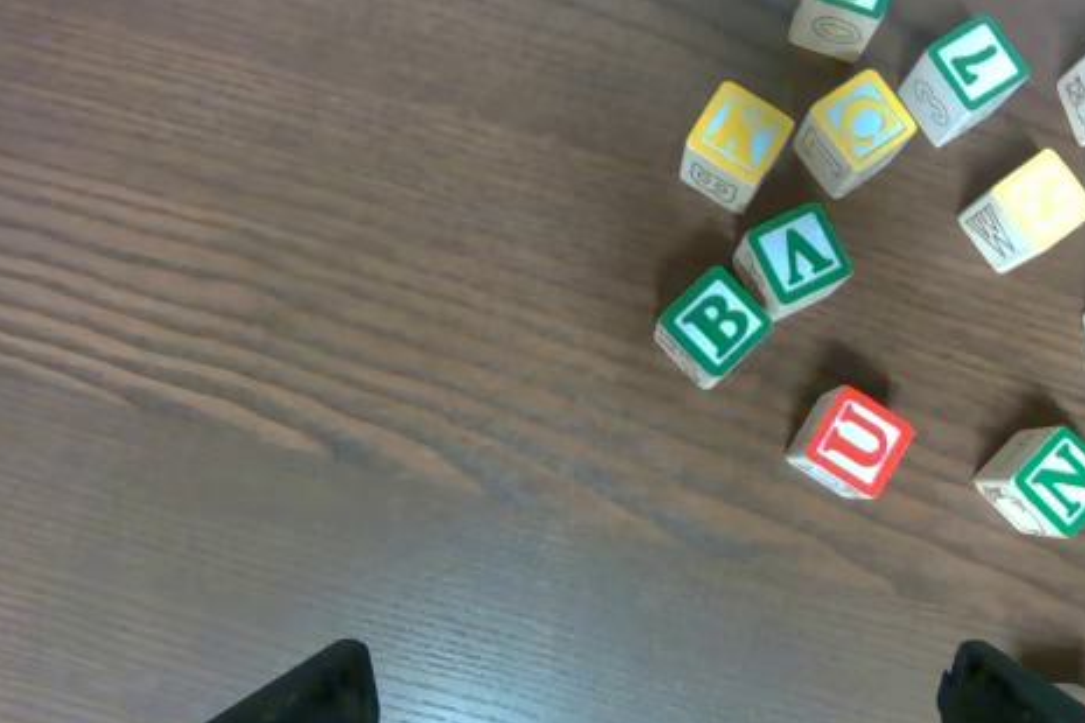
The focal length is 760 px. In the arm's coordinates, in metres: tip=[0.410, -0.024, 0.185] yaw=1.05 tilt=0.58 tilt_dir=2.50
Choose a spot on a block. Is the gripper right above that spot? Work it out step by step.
Block: at (738, 136)
Where the gripper would land: (611, 568)
Gap right in the image ≈ 0.042 m
Gap up in the image ≈ 0.156 m
Image right, in the arm's axes = (cos(yaw), sin(yaw)) = (cos(1.05), sin(1.05)) = (0.498, 0.867)
Image up, in the arm's axes = (-sin(yaw), cos(yaw)) = (-0.867, 0.498)
Move = gap right × image right + gap up × image up = 0.042 × (0.498, 0.867) + 0.156 × (-0.867, 0.498) = (-0.114, 0.114) m
Goal = tip + move = (0.410, -0.024) + (-0.114, 0.114) = (0.296, 0.090) m
Length of the move = √((-0.114)² + 0.114²) = 0.161 m
Lined up (within 0.02 m)? 0.161 ≥ 0.02, so no
